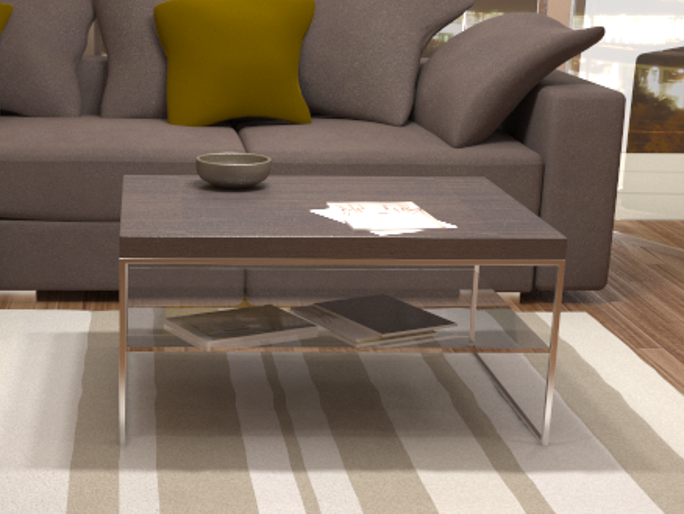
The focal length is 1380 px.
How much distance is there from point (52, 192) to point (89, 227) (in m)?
0.18

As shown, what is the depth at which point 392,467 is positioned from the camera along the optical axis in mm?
3452

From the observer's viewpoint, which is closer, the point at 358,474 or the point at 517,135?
the point at 358,474

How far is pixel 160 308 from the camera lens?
3.82 meters

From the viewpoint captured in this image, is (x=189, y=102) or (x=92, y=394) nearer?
(x=92, y=394)

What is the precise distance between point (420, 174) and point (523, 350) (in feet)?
4.55

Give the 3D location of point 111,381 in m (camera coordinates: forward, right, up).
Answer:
(3.98, -0.67, -0.36)

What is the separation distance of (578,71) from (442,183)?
2.30 m

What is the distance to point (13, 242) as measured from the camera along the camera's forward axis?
4.74 meters

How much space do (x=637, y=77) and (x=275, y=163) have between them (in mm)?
1948

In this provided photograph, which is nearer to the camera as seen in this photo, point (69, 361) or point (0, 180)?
point (69, 361)

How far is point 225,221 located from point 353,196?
52 centimetres

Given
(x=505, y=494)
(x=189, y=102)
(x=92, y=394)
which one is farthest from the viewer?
(x=189, y=102)

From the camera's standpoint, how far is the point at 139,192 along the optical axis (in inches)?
154

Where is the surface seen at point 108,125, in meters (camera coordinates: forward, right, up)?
(5.03, -0.85, 0.48)

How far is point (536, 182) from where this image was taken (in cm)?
495

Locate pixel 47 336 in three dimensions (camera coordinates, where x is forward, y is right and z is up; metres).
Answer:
(4.41, -0.95, -0.26)

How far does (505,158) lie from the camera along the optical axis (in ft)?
16.1

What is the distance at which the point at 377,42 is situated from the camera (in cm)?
529

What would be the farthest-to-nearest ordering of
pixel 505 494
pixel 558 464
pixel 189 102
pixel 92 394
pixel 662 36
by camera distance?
pixel 662 36 → pixel 189 102 → pixel 92 394 → pixel 558 464 → pixel 505 494

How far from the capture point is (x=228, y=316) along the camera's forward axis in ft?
12.2

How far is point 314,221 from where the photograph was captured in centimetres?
363

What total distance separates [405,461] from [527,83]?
76.3 inches
